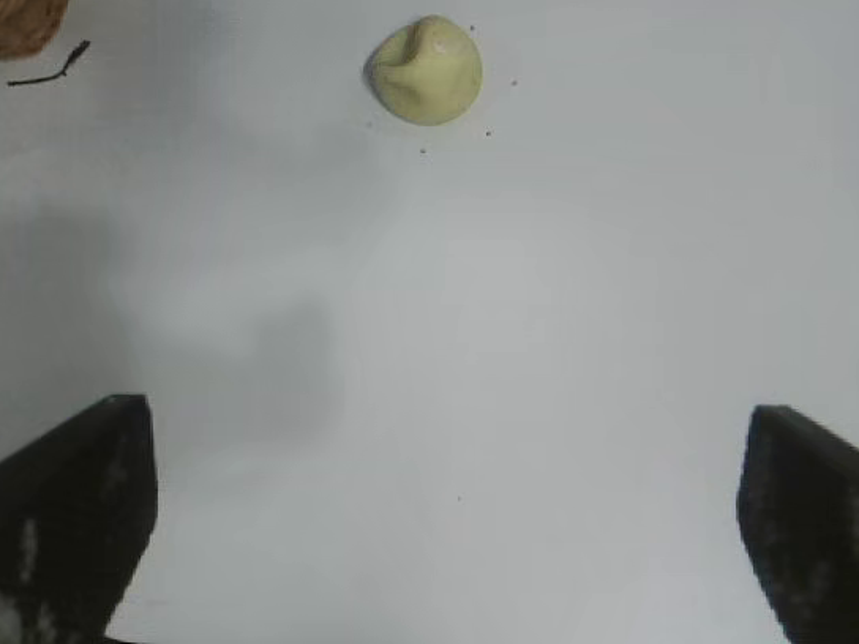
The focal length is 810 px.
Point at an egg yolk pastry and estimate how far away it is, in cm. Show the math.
Pixel: (427, 71)
Endpoints: (383, 106), (474, 41)
Apparent size = √((474 − 383)² + (106 − 41)²) = 112 px
True size ≈ 6.1 cm
Distance = focal length × true size / apparent size = 810 × 6.1 / 112 = 44.1 cm
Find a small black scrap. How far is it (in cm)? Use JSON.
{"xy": [75, 56], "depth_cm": 45.2}
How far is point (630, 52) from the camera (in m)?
0.469
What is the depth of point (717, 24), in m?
0.479
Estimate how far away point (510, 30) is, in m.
0.470
